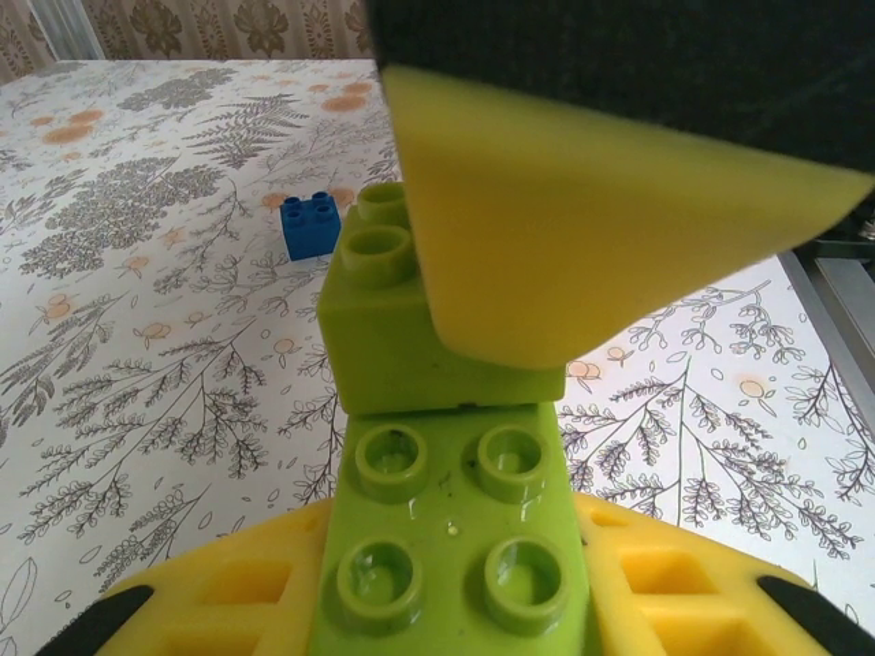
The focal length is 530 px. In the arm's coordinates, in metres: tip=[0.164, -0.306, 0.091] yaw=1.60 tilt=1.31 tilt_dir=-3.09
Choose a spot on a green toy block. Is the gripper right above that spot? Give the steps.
Green toy block: at (454, 552)
Going straight down, the gripper lands at: (452, 523)
Error right in the image ≈ 0.001 m
Error up in the image ≈ -0.018 m
Image right, in the arm's axes = (cos(yaw), sin(yaw)) = (cos(1.60), sin(1.60)) = (-0.029, 1.000)
Image up, in the arm's axes = (-sin(yaw), cos(yaw)) = (-1.000, -0.029)
Move = error right * image right + error up * image up = 0.001 * (-0.029, 1.000) + (-0.018) * (-1.000, -0.029) = (0.018, 0.002) m
Target = tip + move = (0.164, -0.306) + (0.018, 0.002) = (0.182, -0.304) m
Distance to move = sqrt(0.018^2 + 0.002^2) = 0.018 m
Lined up (within 0.02 m)? 0.018 < 0.02, so yes
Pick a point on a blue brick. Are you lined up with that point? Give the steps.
Blue brick: at (311, 222)
Going straight down, the gripper lands at: (452, 523)
Error right in the image ≈ -0.078 m
Error up in the image ≈ 0.211 m
Image right, in the arm's axes = (cos(yaw), sin(yaw)) = (cos(1.60), sin(1.60)) = (-0.029, 1.000)
Image up, in the arm's axes = (-sin(yaw), cos(yaw)) = (-1.000, -0.029)
Move = error right * image right + error up * image up = -0.078 * (-0.029, 1.000) + 0.211 * (-1.000, -0.029) = (-0.209, -0.084) m
Target = tip + move = (0.164, -0.306) + (-0.209, -0.084) = (-0.045, -0.390) m
Distance to move = sqrt((-0.209)^2 + (-0.084)^2) = 0.225 m
Lined up (within 0.02 m)? 0.225 >= 0.02, so no
